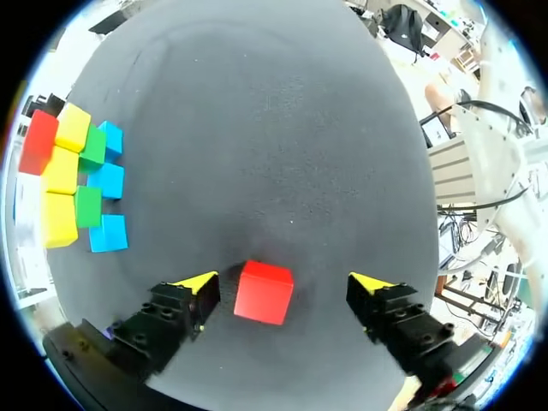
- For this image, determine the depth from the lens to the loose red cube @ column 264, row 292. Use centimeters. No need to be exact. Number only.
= 10
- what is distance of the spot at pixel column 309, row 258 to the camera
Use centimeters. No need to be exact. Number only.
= 13
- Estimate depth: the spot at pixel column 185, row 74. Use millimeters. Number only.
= 126
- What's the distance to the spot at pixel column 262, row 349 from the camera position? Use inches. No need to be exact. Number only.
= 5
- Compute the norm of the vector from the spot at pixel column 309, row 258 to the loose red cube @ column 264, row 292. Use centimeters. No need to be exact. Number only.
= 4
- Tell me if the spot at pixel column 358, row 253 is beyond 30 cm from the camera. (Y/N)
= N
